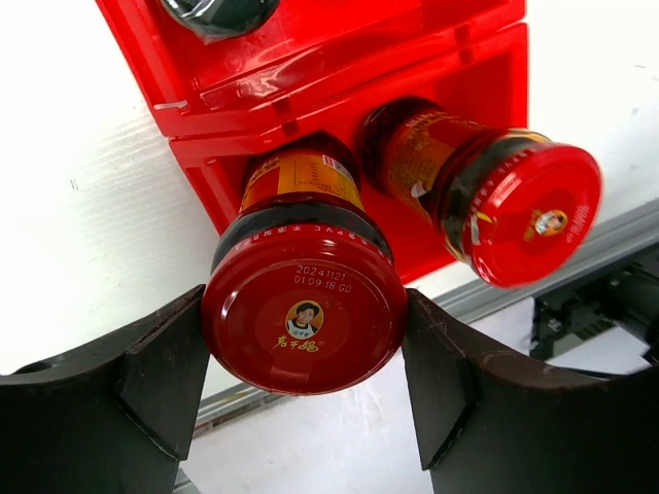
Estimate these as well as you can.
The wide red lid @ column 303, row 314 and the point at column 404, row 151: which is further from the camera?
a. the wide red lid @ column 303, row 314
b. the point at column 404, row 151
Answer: b. the point at column 404, row 151
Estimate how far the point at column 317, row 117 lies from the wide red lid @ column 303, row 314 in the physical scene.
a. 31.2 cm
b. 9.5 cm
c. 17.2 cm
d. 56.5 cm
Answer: b. 9.5 cm
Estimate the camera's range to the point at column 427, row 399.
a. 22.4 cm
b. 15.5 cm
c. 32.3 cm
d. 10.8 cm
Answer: d. 10.8 cm
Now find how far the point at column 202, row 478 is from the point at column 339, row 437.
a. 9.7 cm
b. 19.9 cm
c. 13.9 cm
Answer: c. 13.9 cm
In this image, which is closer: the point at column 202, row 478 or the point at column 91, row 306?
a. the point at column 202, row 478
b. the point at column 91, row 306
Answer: b. the point at column 91, row 306
